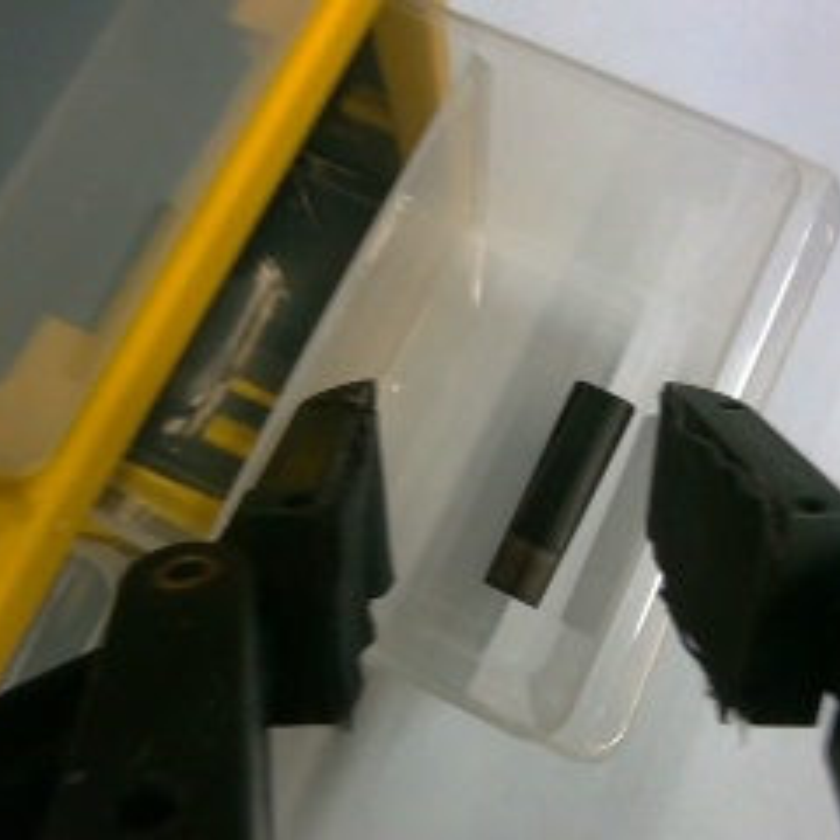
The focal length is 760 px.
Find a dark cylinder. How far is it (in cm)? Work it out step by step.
Position in the image: (565, 491)
Endpoints: (513, 598), (607, 391)
Span in pixels = √((607 − 513)² + (598 − 391)²) = 227 px
Actual span ≈ 5.9 cm
Depth = focal length × actual span ÷ span in pixels = 760 × 5.9 ÷ 227 = 19.8 cm
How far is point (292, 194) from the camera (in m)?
0.236
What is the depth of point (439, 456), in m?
0.236
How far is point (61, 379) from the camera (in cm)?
12.1
